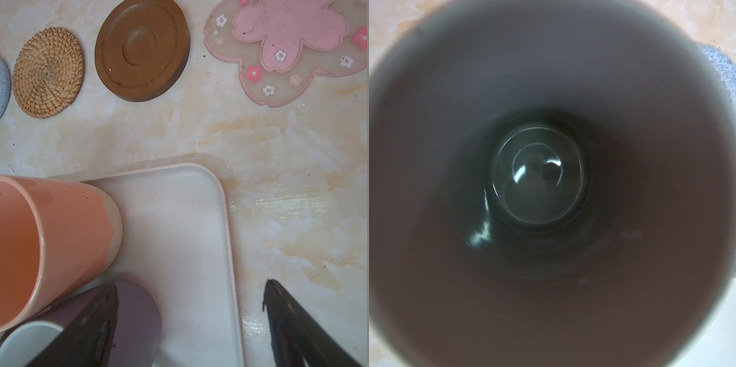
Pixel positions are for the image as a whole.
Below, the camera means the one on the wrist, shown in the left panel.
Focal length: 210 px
| left-right and up-down from the gripper's centerline to the lavender mug near 139,315 | Left 4.0 cm, down 7.6 cm |
| the tray near 180,222 side-to-side offset from the fingertips | Left 0.9 cm |
| lens-to-tray near 180,222 distance | 19.6 cm |
